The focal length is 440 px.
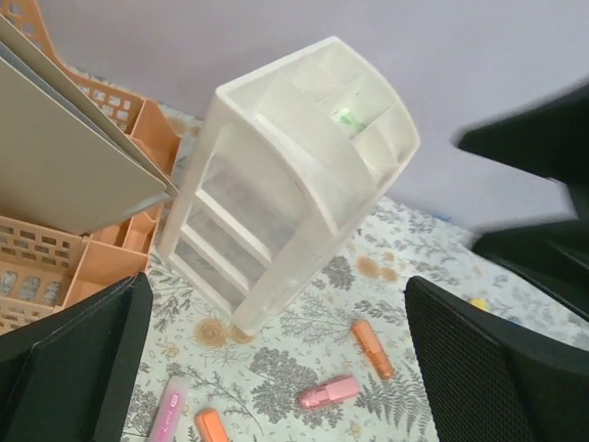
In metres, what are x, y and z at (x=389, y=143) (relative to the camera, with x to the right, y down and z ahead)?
(0.112, -0.091, 0.526)

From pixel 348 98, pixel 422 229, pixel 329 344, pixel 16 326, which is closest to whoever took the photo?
pixel 16 326

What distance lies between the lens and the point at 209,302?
555 millimetres

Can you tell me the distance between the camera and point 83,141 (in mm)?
280

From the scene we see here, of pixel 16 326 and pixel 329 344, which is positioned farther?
pixel 329 344

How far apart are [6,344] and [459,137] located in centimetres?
27.3

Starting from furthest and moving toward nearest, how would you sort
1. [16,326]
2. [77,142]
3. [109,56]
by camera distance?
[109,56]
[16,326]
[77,142]

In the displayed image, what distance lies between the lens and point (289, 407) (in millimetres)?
520

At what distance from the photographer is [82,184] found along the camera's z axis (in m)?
0.331

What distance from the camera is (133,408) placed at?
448 mm

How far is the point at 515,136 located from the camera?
0.278 meters

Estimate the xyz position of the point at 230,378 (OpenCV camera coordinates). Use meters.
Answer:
(-0.075, 0.184, 0.511)

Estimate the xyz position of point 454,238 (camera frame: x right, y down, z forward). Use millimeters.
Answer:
(306, 34, 850)

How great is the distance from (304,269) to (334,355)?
0.673 feet

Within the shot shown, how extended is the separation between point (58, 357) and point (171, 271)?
48.6 cm

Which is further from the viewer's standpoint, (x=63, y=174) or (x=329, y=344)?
(x=329, y=344)

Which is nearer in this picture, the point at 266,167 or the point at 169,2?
the point at 266,167

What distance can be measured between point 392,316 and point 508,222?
0.371 metres

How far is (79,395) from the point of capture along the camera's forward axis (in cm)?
9.5

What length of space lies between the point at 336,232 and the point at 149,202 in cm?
16.2

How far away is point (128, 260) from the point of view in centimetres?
46.1

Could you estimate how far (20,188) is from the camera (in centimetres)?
37.6

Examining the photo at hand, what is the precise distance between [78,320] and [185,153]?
0.617 m
